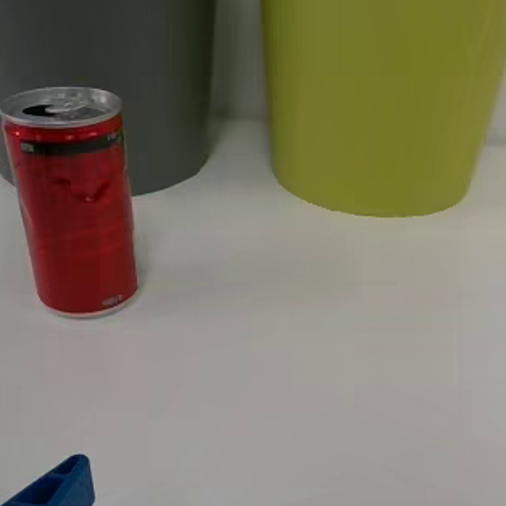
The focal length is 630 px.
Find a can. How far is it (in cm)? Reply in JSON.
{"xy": [70, 165], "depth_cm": 27.6}
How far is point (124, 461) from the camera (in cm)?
25.1
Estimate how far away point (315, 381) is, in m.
0.30
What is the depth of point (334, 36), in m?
0.38
